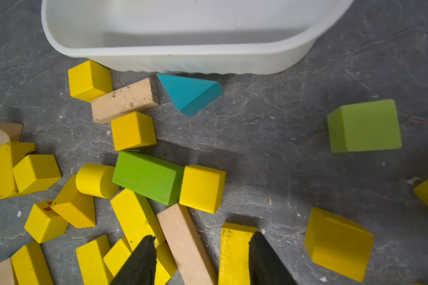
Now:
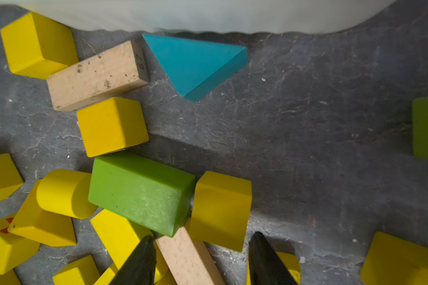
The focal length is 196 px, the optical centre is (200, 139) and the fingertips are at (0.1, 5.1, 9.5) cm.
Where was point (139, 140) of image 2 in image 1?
[150, 142]
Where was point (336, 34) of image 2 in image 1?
[277, 75]
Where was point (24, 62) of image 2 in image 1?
[80, 89]
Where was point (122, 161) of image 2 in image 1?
[138, 154]
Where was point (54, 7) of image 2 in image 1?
[107, 58]
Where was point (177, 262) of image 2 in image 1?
[171, 231]
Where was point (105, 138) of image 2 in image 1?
[128, 137]
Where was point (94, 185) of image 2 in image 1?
[118, 170]
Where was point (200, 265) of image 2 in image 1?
[187, 233]
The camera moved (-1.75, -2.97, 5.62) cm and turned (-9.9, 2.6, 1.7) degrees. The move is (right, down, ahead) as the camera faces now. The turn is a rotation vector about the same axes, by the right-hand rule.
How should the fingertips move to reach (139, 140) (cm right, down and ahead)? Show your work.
Match in image 1: (150, 142)
Lens distortion: small
With the camera's turn undone = (150, 142) rotated by (9.9, -2.6, -1.7) degrees = (139, 109)
Shift in y = 109 − 140 = -31 px
Pixels from centre = 109 − 139 = -30 px
Depth = (focal length × move down − pixels from centre × move ahead) ÷ shift = (196 × (-2.97) − (-30) × 5.62) ÷ (-31) = (-582.12 − (-168.6)) ÷ (-31) = -413.52 ÷ (-31) = 13.3 cm
Right of the camera = (x − centre x) × depth ÷ focal length = (139 − 200) × 13.3 ÷ 196 = -4.1 cm
Down from the camera = (y − centre y) × depth ÷ focal length = (140 − 139) × 13.3 ÷ 196 = 0.1 cm
From the fingertips = (right, down, depth) − fingertips = (-4.1, 0.1, 13.3) − (0.1, 5.1, 9.5) = (-4.2, -5.0, 3.8) cm
Between the fingers? no
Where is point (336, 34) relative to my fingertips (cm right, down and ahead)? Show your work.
Match in image 1: (277, 75)
Lens distortion: small
With the camera's turn undone = (277, 75) rotated by (9.9, -2.6, -1.7) degrees = (270, 34)
Shift in x = 270 − 336 = -66 px
Pixels from centre = 270 − 200 = 70 px
Depth = (focal length × move right − pixels from centre × move ahead) ÷ shift = (196 × (-1.75) − 70 × 5.62) ÷ (-66) = (-343 − 393.4) ÷ (-66) = -736.4 ÷ (-66) = 11.2 cm
Right of the camera ≈ 7.8 cm
Down from the camera ≈ -5.6 cm
From the fingertips = (right, down, depth) − fingertips = (7.8, -5.6, 11.2) − (0.1, 5.1, 9.5) = (7.7, -10.7, 1.7) cm
Between the fingers? no
